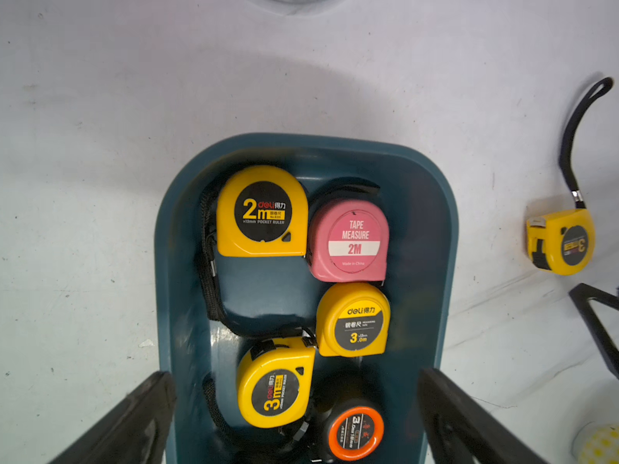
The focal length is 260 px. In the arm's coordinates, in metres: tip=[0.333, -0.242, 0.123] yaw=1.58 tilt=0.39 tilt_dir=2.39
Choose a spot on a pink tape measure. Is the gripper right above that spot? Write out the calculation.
Pink tape measure: pixel (349, 227)
Spot straight below the gripper: (246, 279)
Gap right in the picture ≈ 0.069 m
Gap up in the picture ≈ 0.036 m
Picture right, in the arm's axes = (cos(yaw), sin(yaw)) = (cos(1.58), sin(1.58)) = (-0.009, 1.000)
Picture up, in the arm's axes = (-sin(yaw), cos(yaw)) = (-1.000, -0.009)
Move = gap right · picture right + gap up · picture up = 0.069 · (-0.009, 1.000) + 0.036 · (-1.000, -0.009) = (-0.037, 0.069) m
New position = tip + move = (0.333, -0.242) + (-0.037, 0.069) = (0.296, -0.173) m
Distance to move = √((-0.037)² + 0.069²) = 0.078 m
Lined up (within 0.02 m)? 0.078 ≥ 0.02, so no
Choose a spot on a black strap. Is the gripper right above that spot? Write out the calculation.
Black strap: pixel (565, 160)
Spot straight below the gripper: (246, 279)
Gap right in the picture ≈ 0.298 m
Gap up in the picture ≈ 0.083 m
Picture right, in the arm's axes = (cos(yaw), sin(yaw)) = (cos(1.58), sin(1.58)) = (-0.009, 1.000)
Picture up, in the arm's axes = (-sin(yaw), cos(yaw)) = (-1.000, -0.009)
Move = gap right · picture right + gap up · picture up = 0.298 · (-0.009, 1.000) + 0.083 · (-1.000, -0.009) = (-0.086, 0.297) m
New position = tip + move = (0.333, -0.242) + (-0.086, 0.297) = (0.247, 0.055) m
Distance to move = √((-0.086)² + 0.297²) = 0.309 m
Lined up (within 0.02 m)? 0.309 ≥ 0.02, so no
